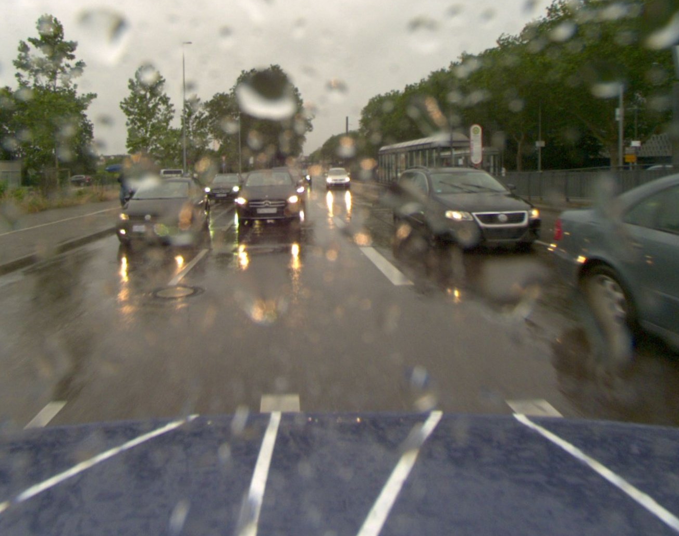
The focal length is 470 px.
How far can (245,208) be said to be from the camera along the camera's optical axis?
41.1 feet

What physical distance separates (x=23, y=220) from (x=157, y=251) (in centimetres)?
741

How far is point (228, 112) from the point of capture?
72.4 metres

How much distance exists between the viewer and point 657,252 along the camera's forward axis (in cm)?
384

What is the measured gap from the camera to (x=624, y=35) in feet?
130

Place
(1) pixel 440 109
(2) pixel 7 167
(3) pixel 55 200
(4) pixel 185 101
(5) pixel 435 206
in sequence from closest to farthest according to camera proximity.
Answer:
1. (5) pixel 435 206
2. (3) pixel 55 200
3. (4) pixel 185 101
4. (2) pixel 7 167
5. (1) pixel 440 109

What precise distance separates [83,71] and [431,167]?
19.0m

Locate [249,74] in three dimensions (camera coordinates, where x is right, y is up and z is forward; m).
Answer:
(-13.78, 29.31, 67.37)

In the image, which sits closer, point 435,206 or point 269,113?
point 435,206

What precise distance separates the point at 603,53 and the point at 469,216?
4151cm

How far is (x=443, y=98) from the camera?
74455 mm

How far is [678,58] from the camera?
420 inches

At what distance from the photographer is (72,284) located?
6.95m

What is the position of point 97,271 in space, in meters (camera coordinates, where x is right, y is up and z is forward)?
(-4.12, -0.08, 7.74)

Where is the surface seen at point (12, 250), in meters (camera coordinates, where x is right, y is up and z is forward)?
(-6.78, 0.30, 9.14)

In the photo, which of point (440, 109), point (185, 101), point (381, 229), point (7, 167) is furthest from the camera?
point (440, 109)

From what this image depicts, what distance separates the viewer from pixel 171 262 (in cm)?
864

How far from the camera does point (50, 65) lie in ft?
58.2

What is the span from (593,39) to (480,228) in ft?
132

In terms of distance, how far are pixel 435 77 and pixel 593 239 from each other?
241 ft

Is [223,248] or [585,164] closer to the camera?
[223,248]

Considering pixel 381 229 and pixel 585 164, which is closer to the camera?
pixel 381 229

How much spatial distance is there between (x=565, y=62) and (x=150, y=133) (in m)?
39.9
